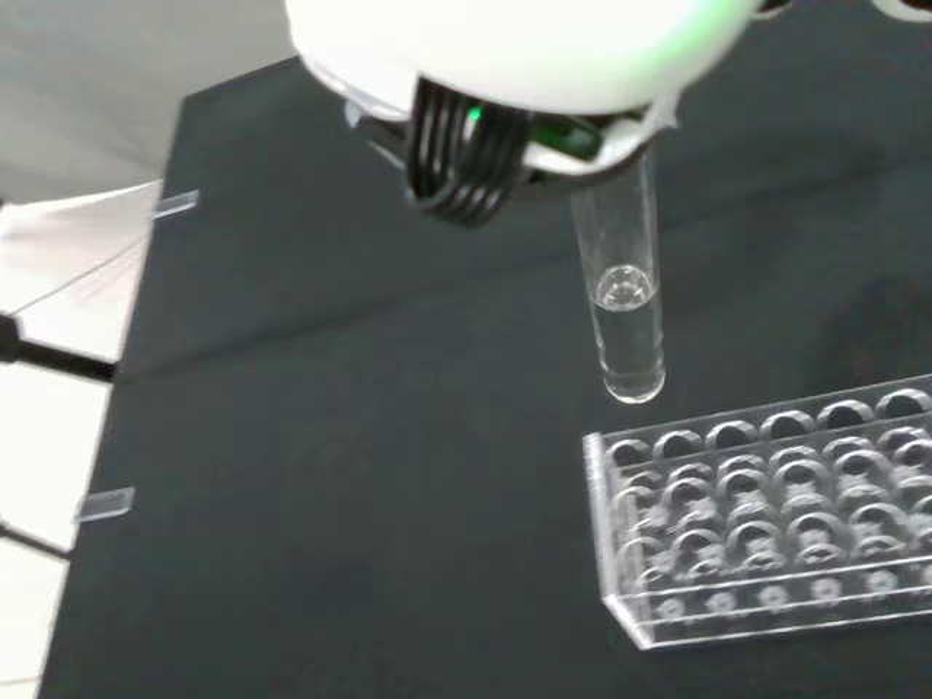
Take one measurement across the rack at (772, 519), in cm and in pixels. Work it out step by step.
Real size ~ 10.6 cm
Edge pixels: (755, 408), (785, 631)
Apparent size = sqrt((785 - 755)**2 + (631 - 408)**2) = 225 px
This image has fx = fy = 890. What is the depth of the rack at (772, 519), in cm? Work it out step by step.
Distance from the camera = focal length * real size / apparent size = 890 * 10.6 / 225 = 41.9 cm
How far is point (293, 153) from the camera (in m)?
0.774
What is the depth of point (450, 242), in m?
0.641
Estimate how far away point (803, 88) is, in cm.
59.9
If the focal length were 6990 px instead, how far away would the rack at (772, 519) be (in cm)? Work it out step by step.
Distance from the camera = focal length * real size / apparent size = 6990 * 10.6 / 225 = 329.3 cm
